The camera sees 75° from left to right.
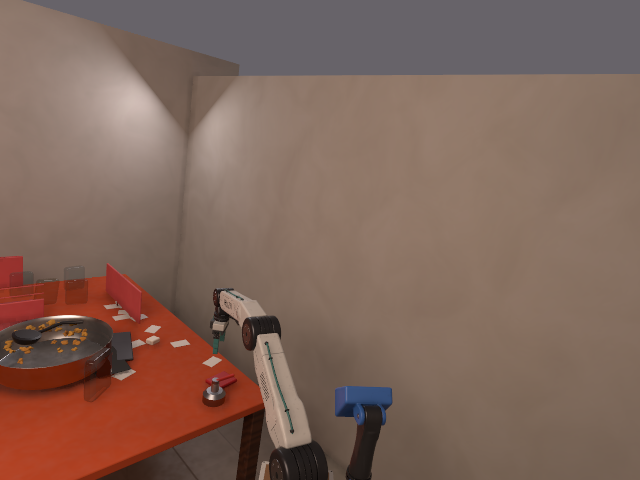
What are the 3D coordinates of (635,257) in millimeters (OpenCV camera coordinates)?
(1123, 62, 1473)

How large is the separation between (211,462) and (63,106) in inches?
103.29

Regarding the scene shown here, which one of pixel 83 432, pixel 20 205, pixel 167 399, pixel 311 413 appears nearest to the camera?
pixel 83 432

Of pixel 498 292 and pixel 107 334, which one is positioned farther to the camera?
pixel 107 334

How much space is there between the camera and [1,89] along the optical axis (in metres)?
2.712

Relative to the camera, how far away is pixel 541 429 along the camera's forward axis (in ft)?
5.658

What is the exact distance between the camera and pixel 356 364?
2426 millimetres

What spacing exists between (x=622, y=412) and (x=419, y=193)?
1.197m

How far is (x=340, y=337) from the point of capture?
8.218ft

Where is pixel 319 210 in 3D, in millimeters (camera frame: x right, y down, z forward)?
(-3, -184, 2575)

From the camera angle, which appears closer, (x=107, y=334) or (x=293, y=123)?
(x=107, y=334)

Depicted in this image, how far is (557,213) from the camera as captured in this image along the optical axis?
1641mm

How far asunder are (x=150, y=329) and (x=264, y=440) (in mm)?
1036

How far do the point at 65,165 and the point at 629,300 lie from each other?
3489 millimetres

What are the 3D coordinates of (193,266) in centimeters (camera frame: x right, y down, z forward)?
(-114.3, 23.9, 374.0)

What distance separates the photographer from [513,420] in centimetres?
180.4

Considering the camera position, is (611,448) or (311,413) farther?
(311,413)

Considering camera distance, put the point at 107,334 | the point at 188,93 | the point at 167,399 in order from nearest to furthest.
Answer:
the point at 167,399 → the point at 107,334 → the point at 188,93

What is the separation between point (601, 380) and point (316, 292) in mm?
1535

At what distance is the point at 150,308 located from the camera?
2.651 meters

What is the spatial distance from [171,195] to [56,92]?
115.0cm

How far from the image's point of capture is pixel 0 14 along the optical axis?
2.613 metres

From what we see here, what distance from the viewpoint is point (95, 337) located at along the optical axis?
6.967 ft
